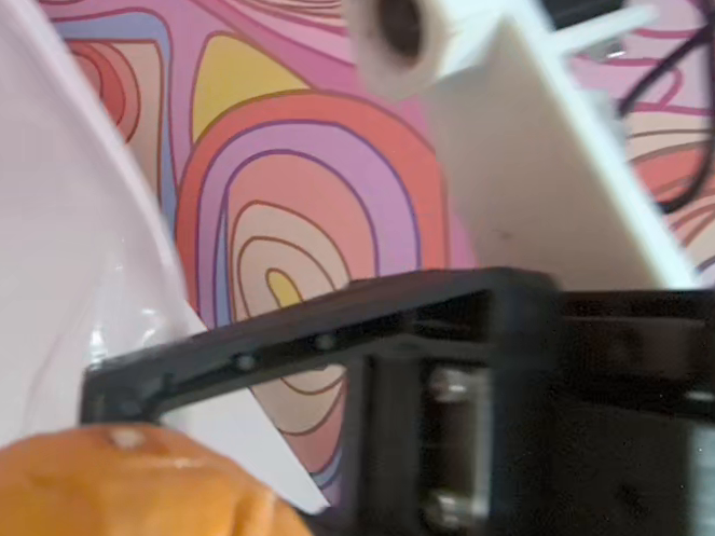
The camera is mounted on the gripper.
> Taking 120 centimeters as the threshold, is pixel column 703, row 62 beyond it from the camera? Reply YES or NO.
NO
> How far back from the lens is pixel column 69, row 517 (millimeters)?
Depth: 70 millimeters.
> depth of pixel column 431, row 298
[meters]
Depth: 0.148 meters.
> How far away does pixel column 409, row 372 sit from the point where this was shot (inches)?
It's 6.1 inches away.
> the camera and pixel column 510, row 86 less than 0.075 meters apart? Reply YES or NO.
NO
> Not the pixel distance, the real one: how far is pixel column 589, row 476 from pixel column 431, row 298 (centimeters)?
Roughly 3.6 centimeters.
